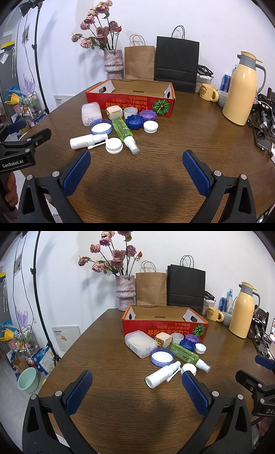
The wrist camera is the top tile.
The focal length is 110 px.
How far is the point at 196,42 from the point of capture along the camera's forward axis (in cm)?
46.6

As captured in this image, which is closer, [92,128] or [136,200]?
[136,200]

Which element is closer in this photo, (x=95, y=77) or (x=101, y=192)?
(x=101, y=192)

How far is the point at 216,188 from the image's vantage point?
44mm

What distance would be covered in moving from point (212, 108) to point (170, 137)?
0.337 metres

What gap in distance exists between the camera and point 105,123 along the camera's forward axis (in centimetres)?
32.4

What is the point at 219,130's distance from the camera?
0.301 metres

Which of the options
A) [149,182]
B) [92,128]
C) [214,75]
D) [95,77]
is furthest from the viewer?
[95,77]

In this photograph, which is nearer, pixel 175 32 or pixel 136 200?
pixel 136 200

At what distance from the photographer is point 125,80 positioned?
563 millimetres

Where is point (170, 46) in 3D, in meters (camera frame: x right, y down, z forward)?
(0.183, -0.369, 0.527)

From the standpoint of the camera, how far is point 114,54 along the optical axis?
612mm

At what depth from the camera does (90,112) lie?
12.46 inches

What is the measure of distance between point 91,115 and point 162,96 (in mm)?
354

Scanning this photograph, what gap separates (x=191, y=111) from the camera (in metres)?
0.407

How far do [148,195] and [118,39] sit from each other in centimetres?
84.6

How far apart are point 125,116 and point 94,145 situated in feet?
0.464

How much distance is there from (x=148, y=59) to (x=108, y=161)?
61.6 centimetres

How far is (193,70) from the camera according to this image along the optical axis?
0.547 m

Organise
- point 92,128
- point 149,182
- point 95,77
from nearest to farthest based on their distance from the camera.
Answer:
point 149,182 < point 92,128 < point 95,77

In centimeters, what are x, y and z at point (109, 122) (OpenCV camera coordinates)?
(-8.2, 3.2, 31.9)

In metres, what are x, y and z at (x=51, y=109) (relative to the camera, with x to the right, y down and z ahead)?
(-1.209, -0.044, 1.205)

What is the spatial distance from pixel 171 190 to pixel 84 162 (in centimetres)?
16.1
